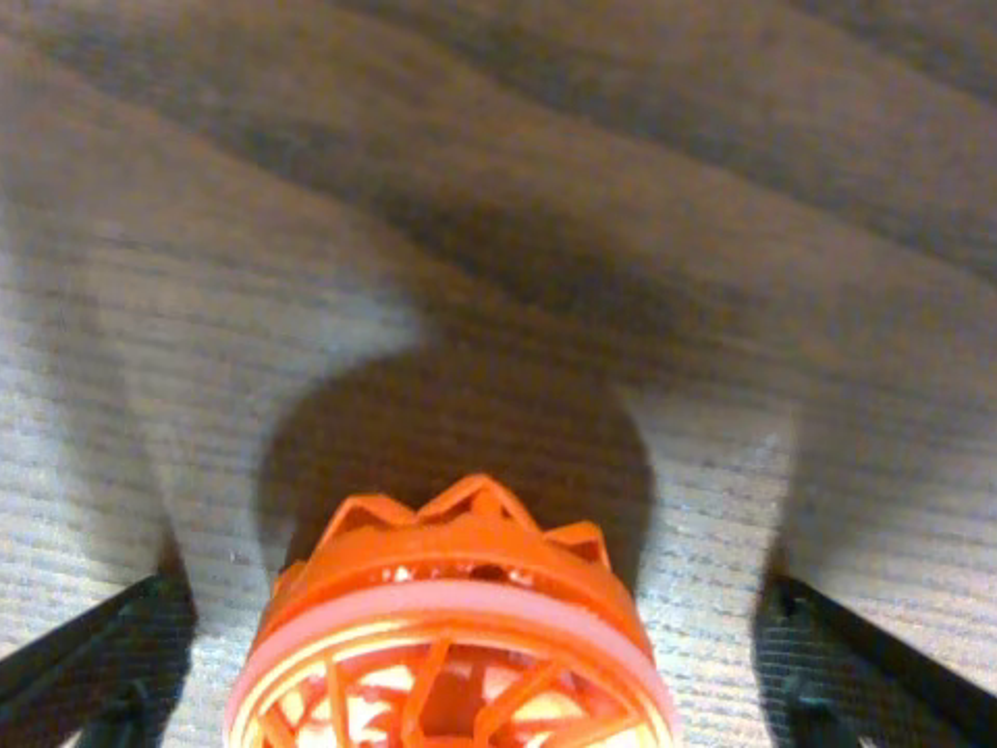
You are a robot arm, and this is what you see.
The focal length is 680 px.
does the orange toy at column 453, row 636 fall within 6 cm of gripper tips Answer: yes
